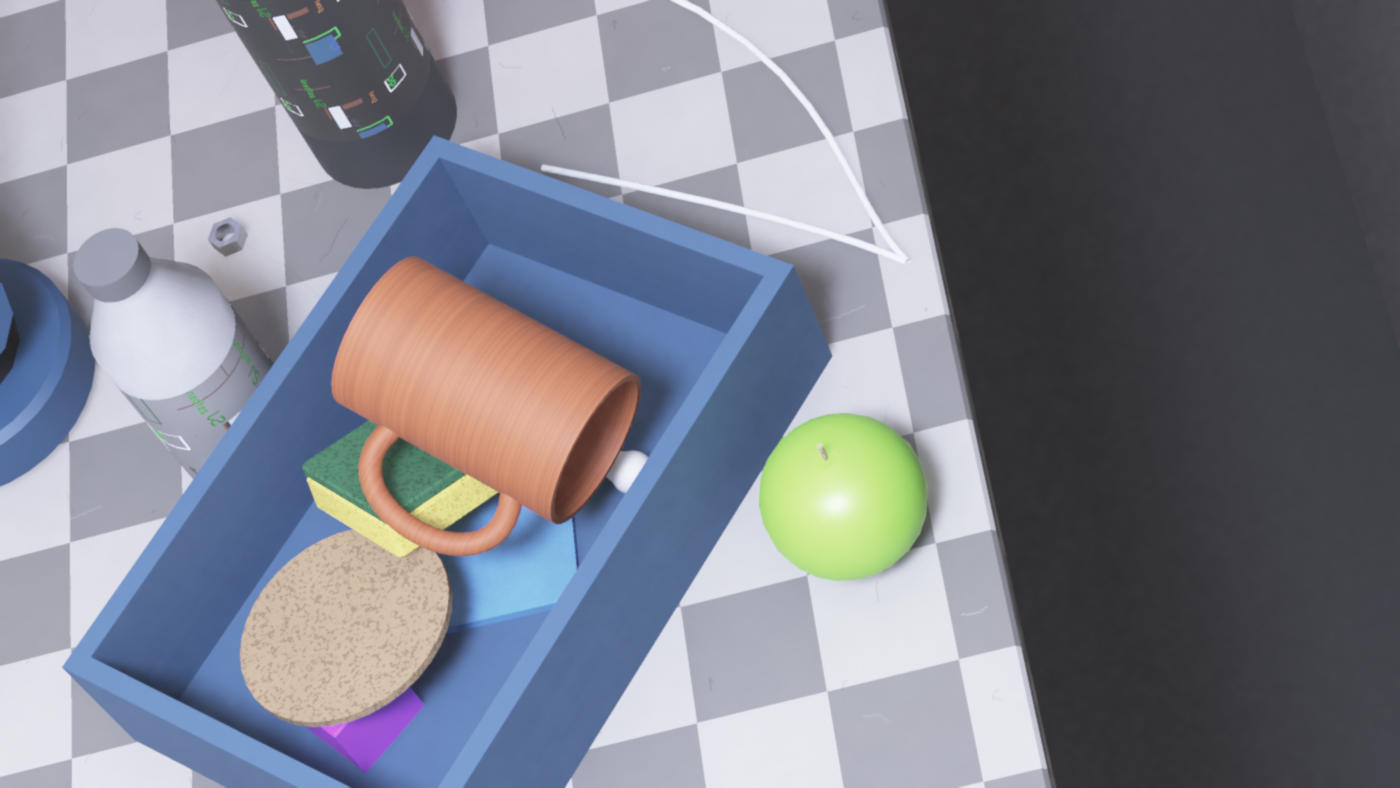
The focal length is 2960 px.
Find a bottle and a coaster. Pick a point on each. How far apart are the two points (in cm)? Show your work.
Bottle: pixel (169, 343), depth ≈ 128.7 cm
Coaster: pixel (344, 630), depth ≈ 128.1 cm
Difference across the image ≈ 14.6 cm
Depth difference = 128.7 - 128.1 = 0.6 cm
Total distance = sqrt(difference across the image^2 + depth difference^2) = sqrt(14.6^2 + 0.6^2) = 14.6 cm
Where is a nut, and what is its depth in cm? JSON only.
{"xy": [225, 230], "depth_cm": 147.7}
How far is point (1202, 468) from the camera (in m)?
2.043
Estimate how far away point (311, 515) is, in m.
1.373
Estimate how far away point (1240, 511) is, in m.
2.018
